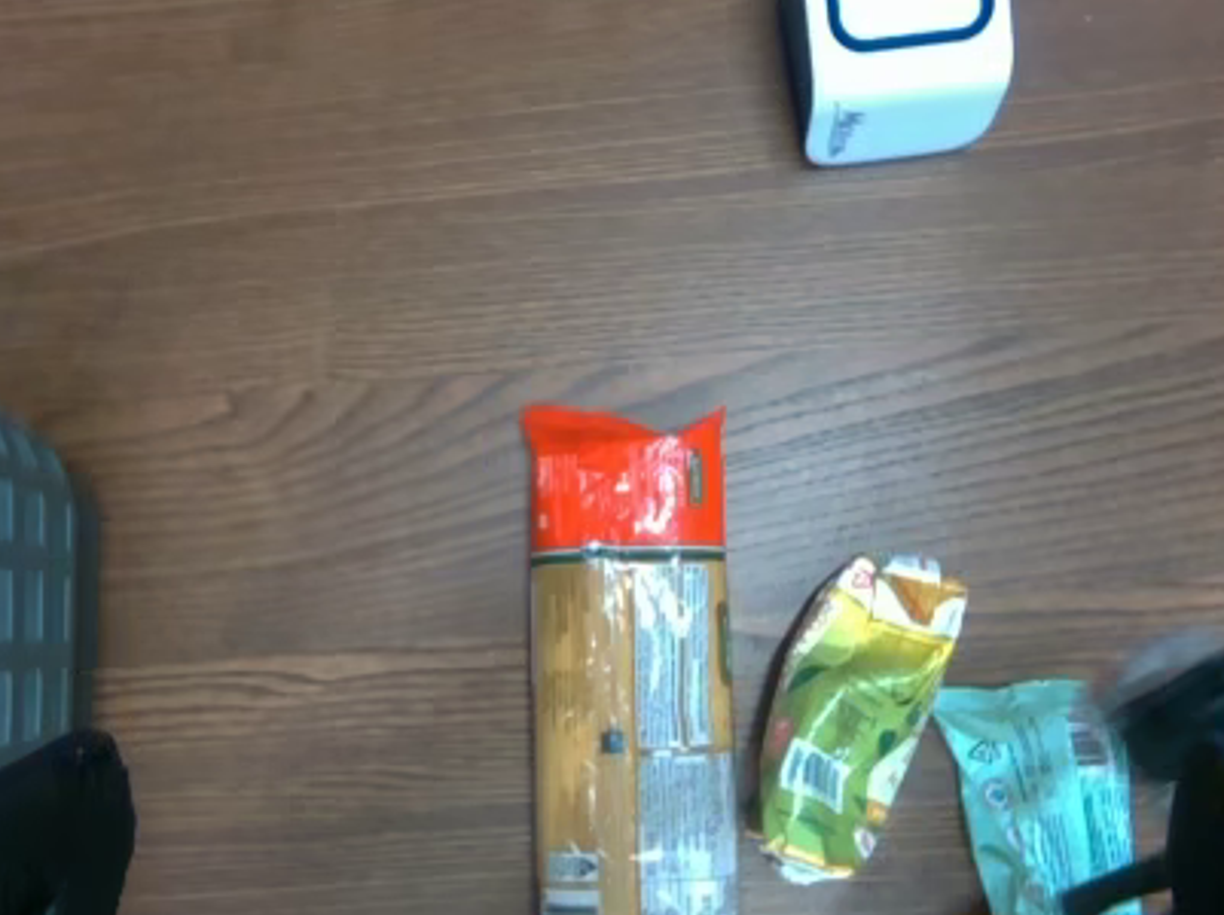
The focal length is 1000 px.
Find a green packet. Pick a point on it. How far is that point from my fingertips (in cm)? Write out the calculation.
Where the fingertips would meet: pixel (622, 789), depth ≈ 9.5 cm
Green packet: pixel (1033, 742), depth ≈ 42.2 cm
Forward = object depth - fingertip depth = 42.2 - 9.5 = 32.7 cm
Right of the fingertips ≈ 17.2 cm
Down from the fingertips ≈ 9.6 cm
Total distance = sqrt(forward^2 + right^2 + down^2) = sqrt(32.7^2 + 17.2^2 + 9.6^2) = 38.2 cm
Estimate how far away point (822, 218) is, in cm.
48.1
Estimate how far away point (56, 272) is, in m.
0.483
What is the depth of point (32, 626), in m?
0.379
